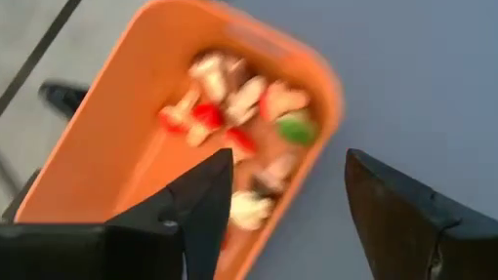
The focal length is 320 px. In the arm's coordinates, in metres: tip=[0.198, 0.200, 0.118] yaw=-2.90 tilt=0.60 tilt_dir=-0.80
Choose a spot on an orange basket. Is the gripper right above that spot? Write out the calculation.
Orange basket: at (133, 96)
Spot straight below the gripper: (337, 160)
Offset right in the image ≈ -0.138 m
Offset up in the image ≈ 0.047 m
Image right, in the arm's axes = (cos(yaw), sin(yaw)) = (cos(-2.90), sin(-2.90)) = (-0.971, -0.239)
Image up, in the arm's axes = (-sin(yaw), cos(yaw)) = (0.239, -0.971)
Move = offset right · image right + offset up · image up = -0.138 · (-0.971, -0.239) + 0.047 · (0.239, -0.971) = (0.145, -0.013) m
Goal = tip + move = (0.198, 0.200) + (0.145, -0.013) = (0.343, 0.187) m
Length of the move = √(0.145² + (-0.013)²) = 0.146 m
Lined up (within 0.02 m)? 0.146 ≥ 0.02, so no
